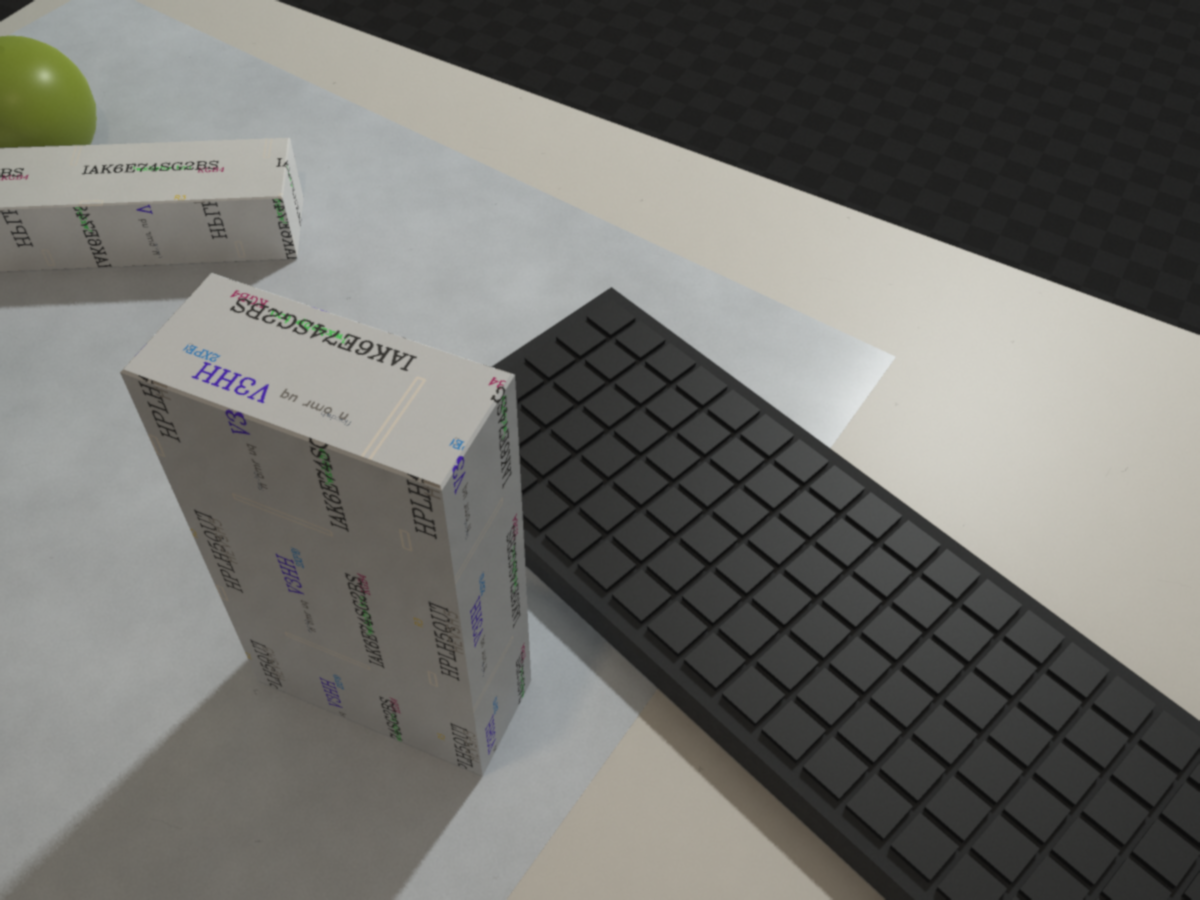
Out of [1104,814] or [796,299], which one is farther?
[796,299]

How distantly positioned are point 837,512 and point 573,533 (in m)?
0.108

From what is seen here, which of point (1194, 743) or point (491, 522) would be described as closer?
point (491, 522)

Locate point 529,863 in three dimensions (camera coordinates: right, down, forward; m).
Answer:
(-0.024, 0.141, 0.402)

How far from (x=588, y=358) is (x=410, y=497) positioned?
9.47 inches

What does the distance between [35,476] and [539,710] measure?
9.49 inches

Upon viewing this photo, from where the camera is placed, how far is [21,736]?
42.7 centimetres

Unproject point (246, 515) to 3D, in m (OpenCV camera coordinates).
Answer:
(-0.102, 0.019, 0.339)

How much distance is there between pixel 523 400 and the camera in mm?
512

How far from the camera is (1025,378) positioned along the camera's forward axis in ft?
1.791

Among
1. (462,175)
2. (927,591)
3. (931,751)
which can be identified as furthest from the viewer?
(462,175)

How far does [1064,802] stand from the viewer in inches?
15.96

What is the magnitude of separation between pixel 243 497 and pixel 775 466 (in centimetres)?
23.7

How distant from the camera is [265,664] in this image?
42.5 cm

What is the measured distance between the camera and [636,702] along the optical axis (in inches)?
17.34

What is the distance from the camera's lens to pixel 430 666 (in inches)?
14.44

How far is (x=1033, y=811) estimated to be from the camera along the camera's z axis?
0.400 m
